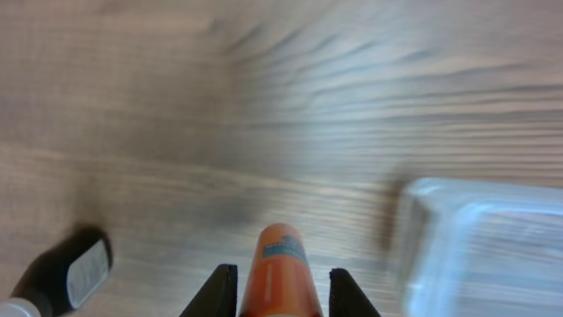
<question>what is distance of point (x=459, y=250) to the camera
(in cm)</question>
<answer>29.9 centimetres.</answer>
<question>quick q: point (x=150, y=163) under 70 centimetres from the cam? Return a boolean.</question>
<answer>True</answer>
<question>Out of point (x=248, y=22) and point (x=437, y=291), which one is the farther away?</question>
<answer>Point (x=437, y=291).</answer>
